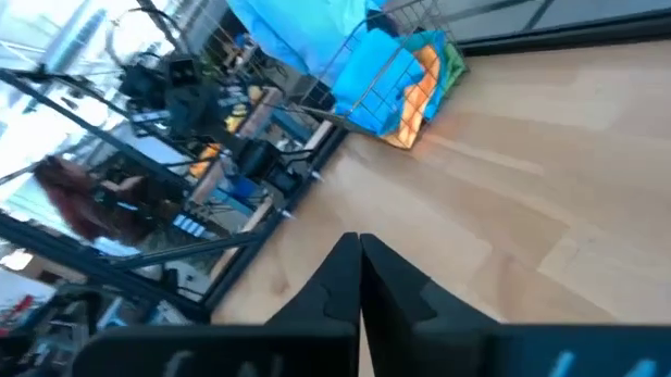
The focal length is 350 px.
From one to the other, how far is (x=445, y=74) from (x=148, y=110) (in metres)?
0.462

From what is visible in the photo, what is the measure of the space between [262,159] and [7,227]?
1.524ft

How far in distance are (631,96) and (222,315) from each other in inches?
30.38

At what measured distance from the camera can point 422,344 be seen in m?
0.058

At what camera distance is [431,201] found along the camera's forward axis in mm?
453

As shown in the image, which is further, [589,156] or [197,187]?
[197,187]

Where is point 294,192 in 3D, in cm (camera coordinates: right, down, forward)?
(-9.2, 1.0, 78.5)

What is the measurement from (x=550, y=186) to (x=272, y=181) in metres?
0.555

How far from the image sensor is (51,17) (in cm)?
260.0

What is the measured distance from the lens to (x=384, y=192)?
0.548 m

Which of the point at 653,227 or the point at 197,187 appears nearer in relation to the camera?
the point at 653,227

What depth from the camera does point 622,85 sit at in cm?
33.6

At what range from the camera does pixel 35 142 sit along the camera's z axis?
9.326ft

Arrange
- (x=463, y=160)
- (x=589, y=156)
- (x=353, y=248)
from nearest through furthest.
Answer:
(x=353, y=248) → (x=589, y=156) → (x=463, y=160)

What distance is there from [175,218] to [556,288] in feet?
6.655

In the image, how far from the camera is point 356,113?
55.2 cm

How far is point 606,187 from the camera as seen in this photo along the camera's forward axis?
29.5 cm

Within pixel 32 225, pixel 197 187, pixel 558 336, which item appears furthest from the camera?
pixel 197 187

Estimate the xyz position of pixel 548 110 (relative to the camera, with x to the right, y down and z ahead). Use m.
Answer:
(0.233, -0.086, 0.388)

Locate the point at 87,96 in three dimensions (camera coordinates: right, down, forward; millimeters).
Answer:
(-1721, -642, 2409)

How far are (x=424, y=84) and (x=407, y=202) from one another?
0.191 metres

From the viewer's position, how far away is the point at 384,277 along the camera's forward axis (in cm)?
7.8
